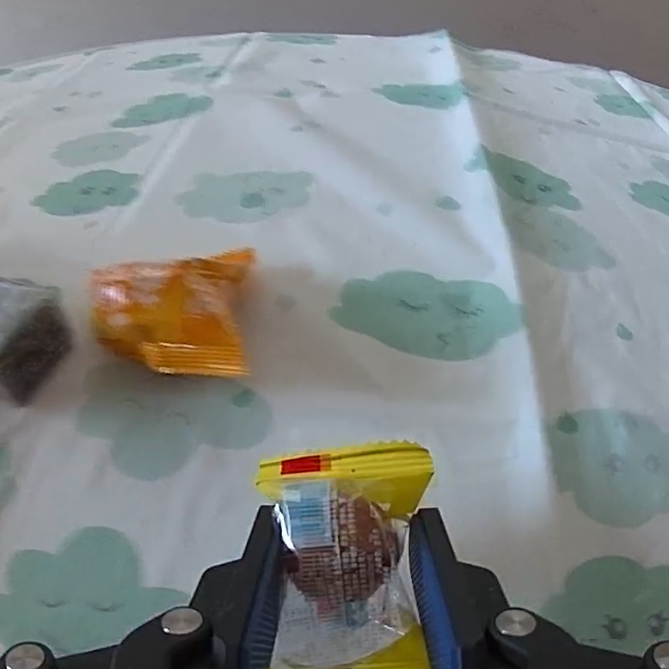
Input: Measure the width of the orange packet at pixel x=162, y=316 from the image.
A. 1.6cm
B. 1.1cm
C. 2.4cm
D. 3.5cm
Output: D
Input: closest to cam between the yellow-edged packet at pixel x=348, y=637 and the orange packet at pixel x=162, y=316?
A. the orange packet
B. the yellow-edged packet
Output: B
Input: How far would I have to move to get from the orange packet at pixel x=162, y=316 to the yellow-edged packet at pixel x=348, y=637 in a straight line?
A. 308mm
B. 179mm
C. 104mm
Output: C
